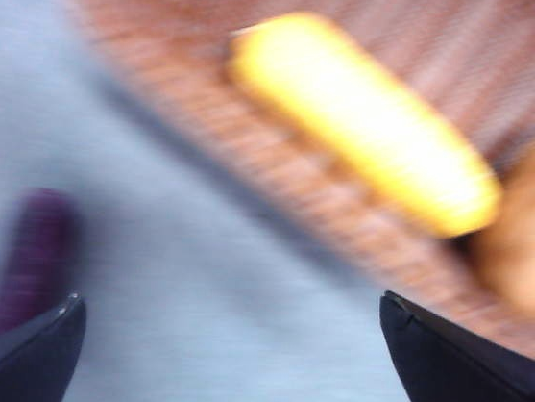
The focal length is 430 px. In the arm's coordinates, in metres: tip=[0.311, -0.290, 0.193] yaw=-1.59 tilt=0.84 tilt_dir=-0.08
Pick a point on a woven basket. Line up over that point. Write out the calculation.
Woven basket: at (459, 45)
Going straight down, the gripper lands at: (217, 385)
Gap right in the image ≈ 0.138 m
Gap up in the image ≈ 0.176 m
Image right, in the arm's axes = (cos(yaw), sin(yaw)) = (cos(-1.59), sin(-1.59)) = (-0.019, -1.000)
Image up, in the arm's axes = (-sin(yaw), cos(yaw)) = (1.000, -0.019)
Move = gap right * image right + gap up * image up = 0.138 * (-0.019, -1.000) + 0.176 * (1.000, -0.019) = (0.173, -0.141) m
Goal = tip + move = (0.311, -0.290) + (0.173, -0.141) = (0.484, -0.431) m
Length of the move = sqrt(0.173^2 + (-0.141)^2) = 0.223 m
Lined up to begin with (within 0.02 m)? 0.223 >= 0.02, so no
